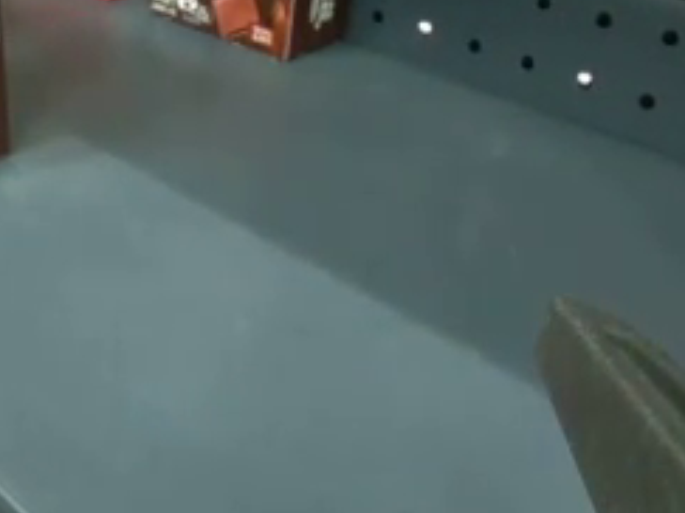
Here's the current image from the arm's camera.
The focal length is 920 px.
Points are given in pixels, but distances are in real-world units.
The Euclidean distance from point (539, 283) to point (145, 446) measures 0.156 m.
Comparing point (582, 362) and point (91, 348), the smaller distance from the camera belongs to point (582, 362).
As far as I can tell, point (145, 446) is 0.261 m from the camera.
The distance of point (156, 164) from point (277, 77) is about 0.098 m.
